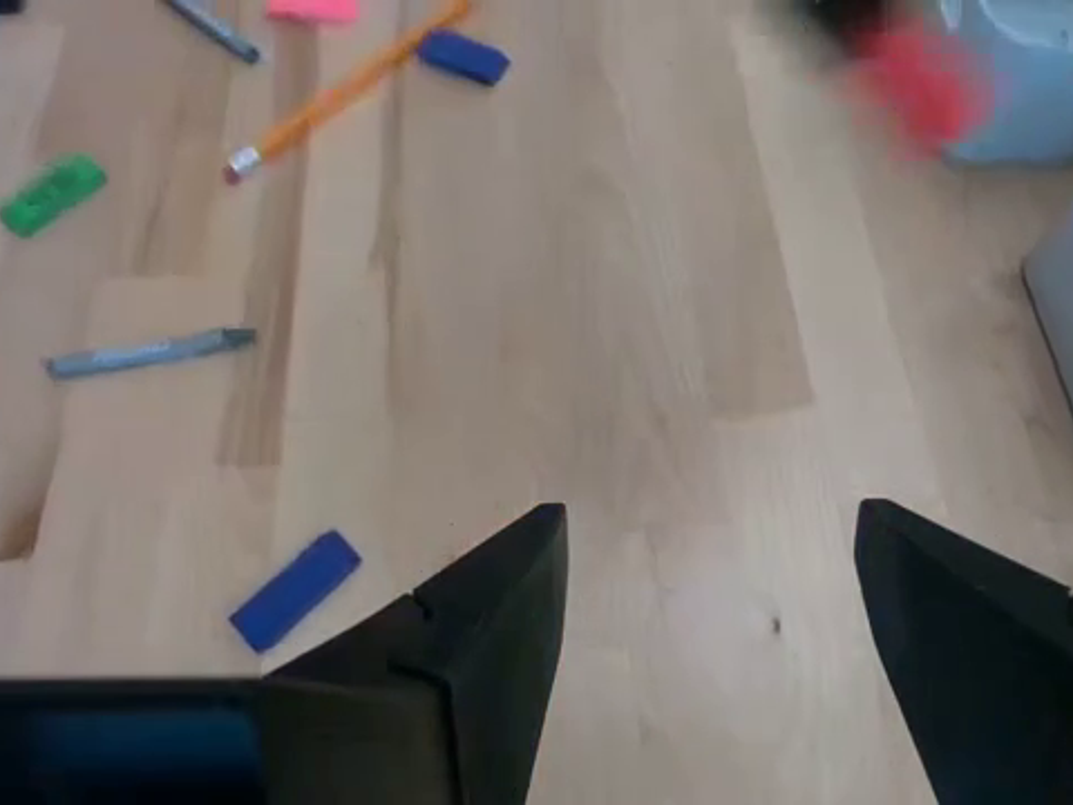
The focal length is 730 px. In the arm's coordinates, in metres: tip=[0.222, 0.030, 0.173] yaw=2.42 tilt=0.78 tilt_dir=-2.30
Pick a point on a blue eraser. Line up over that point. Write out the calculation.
Blue eraser: pixel (311, 578)
Going straight down, the gripper lands at: (666, 653)
Gap right in the image ≈ -0.140 m
Gap up in the image ≈ 0.027 m
Image right, in the arm's axes = (cos(yaw), sin(yaw)) = (cos(2.42), sin(2.42)) = (-0.751, 0.661)
Image up, in the arm's axes = (-sin(yaw), cos(yaw)) = (-0.661, -0.751)
Move = gap right × image right + gap up × image up = -0.140 × (-0.751, 0.661) + 0.027 × (-0.661, -0.751) = (0.087, -0.113) m
Target = tip + move = (0.222, 0.030) + (0.087, -0.113) = (0.309, -0.083) m
Distance to move = √(0.087² + (-0.113)²) = 0.143 m
Already lined up (within 0.02 m)? 0.143 ≥ 0.02, so no
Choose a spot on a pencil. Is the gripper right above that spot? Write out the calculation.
Pencil: pixel (331, 101)
Going straight down, the gripper lands at: (666, 653)
Gap right in the image ≈ -0.174 m
Gap up in the image ≈ 0.278 m
Image right, in the arm's axes = (cos(yaw), sin(yaw)) = (cos(2.42), sin(2.42)) = (-0.751, 0.661)
Image up, in the arm's axes = (-sin(yaw), cos(yaw)) = (-0.661, -0.751)
Move = gap right × image right + gap up × image up = -0.174 × (-0.751, 0.661) + 0.278 × (-0.661, -0.751) = (-0.053, -0.324) m
Target = tip + move = (0.222, 0.030) + (-0.053, -0.324) = (0.169, -0.294) m
Distance to move = √((-0.053)² + (-0.324)²) = 0.328 m
Lined up (within 0.02 m)? 0.328 ≥ 0.02, so no
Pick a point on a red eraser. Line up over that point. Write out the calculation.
Red eraser: pixel (922, 79)
Going straight down, the gripper lands at: (666, 653)
Gap right in the image ≈ 0.061 m
Gap up in the image ≈ 0.120 m
Image right, in the arm's axes = (cos(yaw), sin(yaw)) = (cos(2.42), sin(2.42)) = (-0.751, 0.661)
Image up, in the arm's axes = (-sin(yaw), cos(yaw)) = (-0.661, -0.751)
Move = gap right × image right + gap up × image up = 0.061 × (-0.751, 0.661) + 0.120 × (-0.661, -0.751) = (-0.125, -0.050) m
Target = tip + move = (0.222, 0.030) + (-0.125, -0.050) = (0.097, -0.020) m
Distance to move = √((-0.125)² + (-0.050)²) = 0.135 m
Already lined up (within 0.02 m)? 0.135 ≥ 0.02, so no
